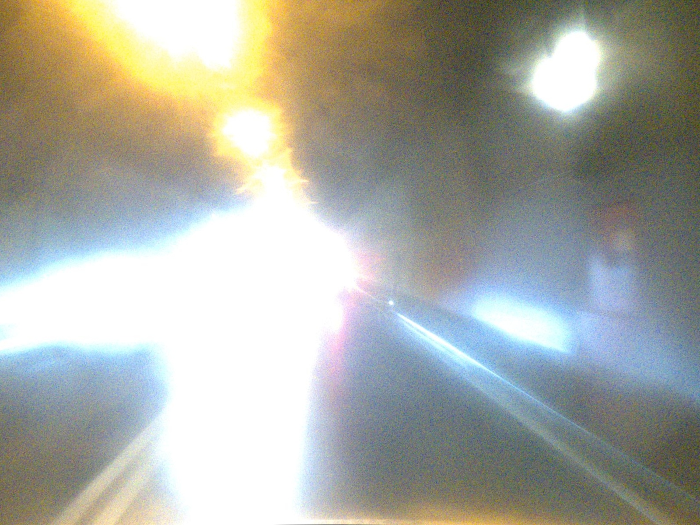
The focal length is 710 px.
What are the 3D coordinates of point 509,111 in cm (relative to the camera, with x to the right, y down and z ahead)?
(287, -260, 1279)

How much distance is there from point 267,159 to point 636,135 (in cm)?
1772

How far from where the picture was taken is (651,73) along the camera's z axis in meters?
7.93

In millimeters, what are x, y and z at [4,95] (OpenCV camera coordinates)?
(-6672, -3077, 13432)

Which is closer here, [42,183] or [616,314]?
[616,314]

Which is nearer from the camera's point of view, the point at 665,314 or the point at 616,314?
the point at 665,314

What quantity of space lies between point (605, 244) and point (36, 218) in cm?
1298

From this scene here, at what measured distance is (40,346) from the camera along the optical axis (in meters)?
12.2

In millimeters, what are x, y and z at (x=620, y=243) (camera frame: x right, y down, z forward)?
(3474, -233, 9195)

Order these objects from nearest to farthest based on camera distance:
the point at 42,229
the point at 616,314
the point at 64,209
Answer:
the point at 616,314 → the point at 42,229 → the point at 64,209

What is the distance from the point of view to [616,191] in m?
9.04

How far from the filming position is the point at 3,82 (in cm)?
1312

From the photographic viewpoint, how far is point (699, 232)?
721 centimetres

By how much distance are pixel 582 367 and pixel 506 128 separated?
226 inches

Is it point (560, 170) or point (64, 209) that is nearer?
point (560, 170)

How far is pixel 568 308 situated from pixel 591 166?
212cm

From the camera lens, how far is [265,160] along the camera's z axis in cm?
2504

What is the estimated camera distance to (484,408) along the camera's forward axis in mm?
7390

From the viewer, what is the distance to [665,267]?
7.87 metres

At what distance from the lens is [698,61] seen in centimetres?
695

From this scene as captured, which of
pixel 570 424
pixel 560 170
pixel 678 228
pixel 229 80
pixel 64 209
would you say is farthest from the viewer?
pixel 64 209

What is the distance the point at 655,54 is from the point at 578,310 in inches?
151

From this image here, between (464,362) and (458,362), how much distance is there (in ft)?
0.97
